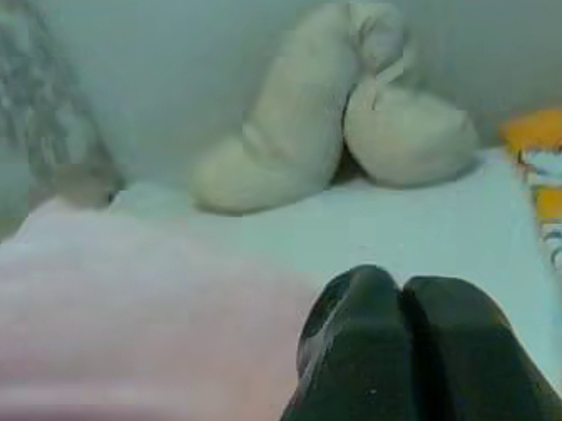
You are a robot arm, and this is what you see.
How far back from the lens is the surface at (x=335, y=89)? 109.3 cm.
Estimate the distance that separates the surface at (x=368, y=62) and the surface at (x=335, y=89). 6.8 cm.
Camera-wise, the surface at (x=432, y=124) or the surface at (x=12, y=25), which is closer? The surface at (x=432, y=124).
